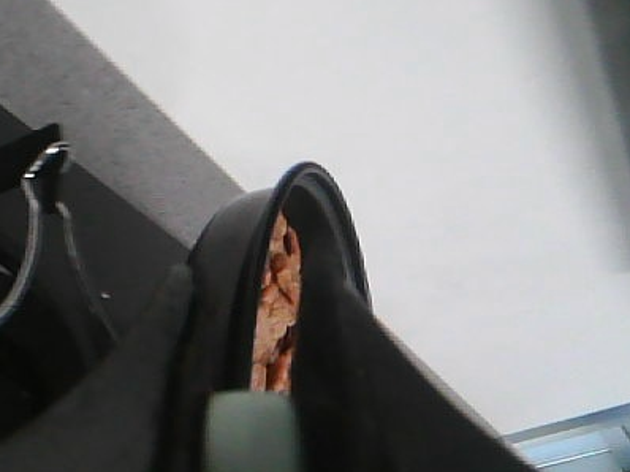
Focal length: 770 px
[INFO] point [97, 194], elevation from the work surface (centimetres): 0.0
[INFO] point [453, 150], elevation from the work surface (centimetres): 15.8
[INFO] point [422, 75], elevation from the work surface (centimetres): 16.7
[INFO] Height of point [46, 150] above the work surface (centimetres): 6.7
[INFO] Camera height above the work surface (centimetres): 24.1
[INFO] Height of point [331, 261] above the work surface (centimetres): 17.3
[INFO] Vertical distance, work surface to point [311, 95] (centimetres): 9.4
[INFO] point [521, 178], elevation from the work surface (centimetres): 19.3
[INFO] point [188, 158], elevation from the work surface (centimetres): 0.0
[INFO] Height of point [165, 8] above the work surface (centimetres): 5.5
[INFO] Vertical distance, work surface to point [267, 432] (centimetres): 19.8
